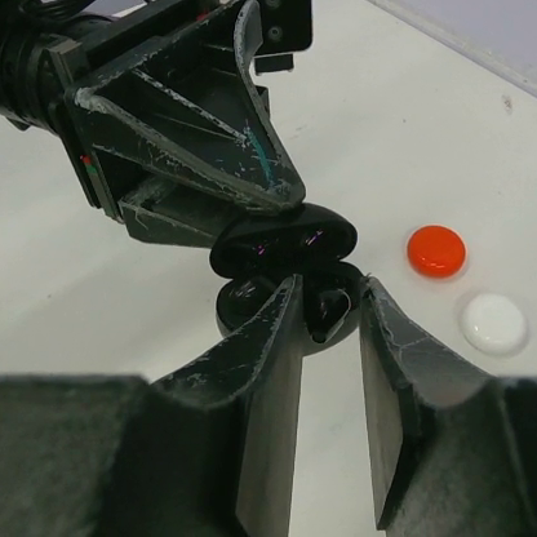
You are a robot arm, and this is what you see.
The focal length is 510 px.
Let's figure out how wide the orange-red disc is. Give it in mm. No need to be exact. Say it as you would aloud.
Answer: Forty-eight millimetres
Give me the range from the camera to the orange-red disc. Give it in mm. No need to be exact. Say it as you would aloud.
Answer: Four hundred twenty-two millimetres
